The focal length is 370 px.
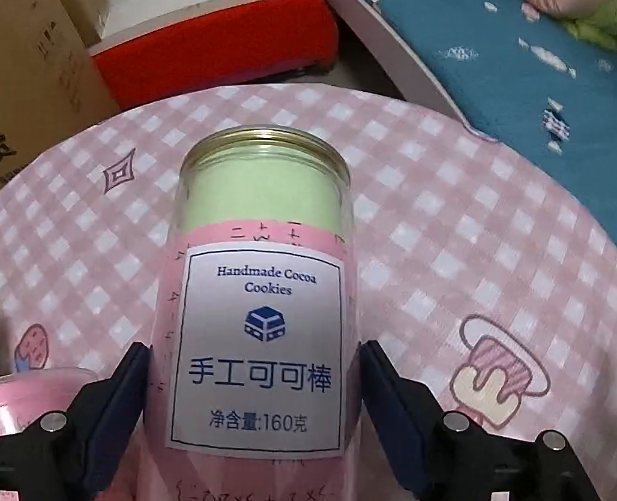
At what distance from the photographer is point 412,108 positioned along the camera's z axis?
20.8 cm

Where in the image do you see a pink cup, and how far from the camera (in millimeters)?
(14, 409), 85 millimeters

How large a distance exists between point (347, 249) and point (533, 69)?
2.805 feet

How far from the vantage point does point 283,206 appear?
0.355 feet

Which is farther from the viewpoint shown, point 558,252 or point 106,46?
point 106,46

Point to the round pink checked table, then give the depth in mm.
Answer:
(494,241), 167 mm

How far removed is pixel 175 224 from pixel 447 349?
0.119m

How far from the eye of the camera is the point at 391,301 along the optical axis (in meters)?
0.157

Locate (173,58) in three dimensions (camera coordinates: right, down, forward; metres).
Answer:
(-0.395, -0.595, 0.967)

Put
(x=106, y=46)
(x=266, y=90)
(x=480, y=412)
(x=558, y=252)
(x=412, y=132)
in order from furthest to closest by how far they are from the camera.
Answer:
(x=106, y=46), (x=266, y=90), (x=412, y=132), (x=558, y=252), (x=480, y=412)

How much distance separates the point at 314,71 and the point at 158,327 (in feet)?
4.406

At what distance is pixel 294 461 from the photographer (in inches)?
3.08

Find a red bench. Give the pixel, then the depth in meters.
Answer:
(206, 37), 0.951 meters

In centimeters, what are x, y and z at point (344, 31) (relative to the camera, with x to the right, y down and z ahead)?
(15.9, -80.1, 118.6)

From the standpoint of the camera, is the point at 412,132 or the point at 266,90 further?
the point at 266,90

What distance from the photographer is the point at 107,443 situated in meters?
0.068

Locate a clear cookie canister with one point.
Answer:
[260,349]

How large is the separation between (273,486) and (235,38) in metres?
1.178

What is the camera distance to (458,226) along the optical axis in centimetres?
17.1

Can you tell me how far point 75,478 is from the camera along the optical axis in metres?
0.053

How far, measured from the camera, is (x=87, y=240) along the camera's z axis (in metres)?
0.178

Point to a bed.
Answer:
[554,49]
